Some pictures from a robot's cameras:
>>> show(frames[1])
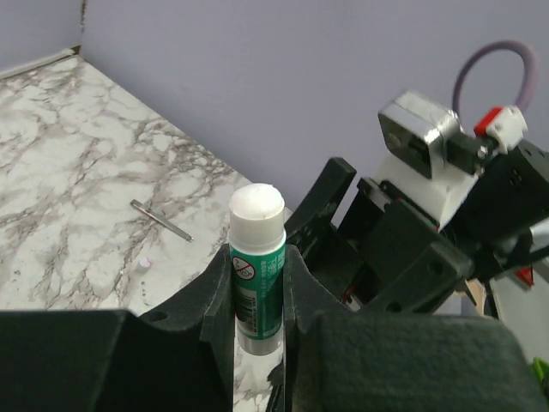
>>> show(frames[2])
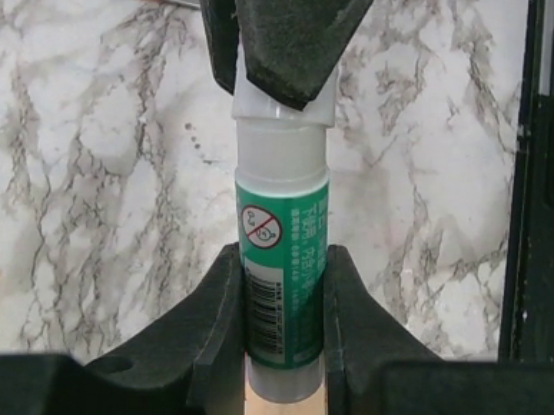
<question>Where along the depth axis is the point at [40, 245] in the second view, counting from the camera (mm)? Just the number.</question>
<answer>422</answer>
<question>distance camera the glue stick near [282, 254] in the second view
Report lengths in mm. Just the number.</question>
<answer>116</answer>
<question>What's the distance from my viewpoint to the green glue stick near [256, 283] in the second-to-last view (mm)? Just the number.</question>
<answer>115</answer>
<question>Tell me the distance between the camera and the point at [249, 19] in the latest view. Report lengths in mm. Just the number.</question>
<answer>93</answer>
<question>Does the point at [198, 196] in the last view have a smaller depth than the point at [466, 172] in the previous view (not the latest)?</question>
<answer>no</answer>
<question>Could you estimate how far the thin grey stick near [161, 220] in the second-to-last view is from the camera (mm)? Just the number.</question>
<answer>629</answer>
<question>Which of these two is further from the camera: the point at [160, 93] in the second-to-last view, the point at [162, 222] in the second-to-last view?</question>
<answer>point at [160, 93] in the second-to-last view</answer>
